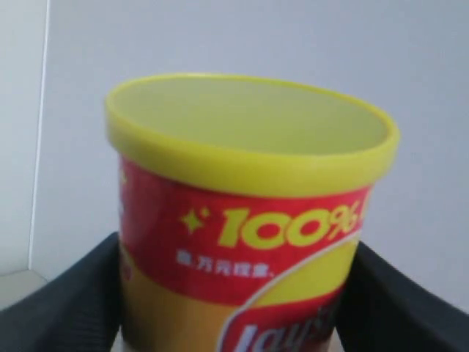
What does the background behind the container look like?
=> A plain, pale grey surface
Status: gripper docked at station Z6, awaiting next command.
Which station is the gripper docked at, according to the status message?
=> Station Z6
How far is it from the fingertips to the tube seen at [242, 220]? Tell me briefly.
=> Close to 54 mm.
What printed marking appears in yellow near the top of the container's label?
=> "100%" with a small star
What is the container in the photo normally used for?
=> It is normally used to hold potato chips and keep them fresh.
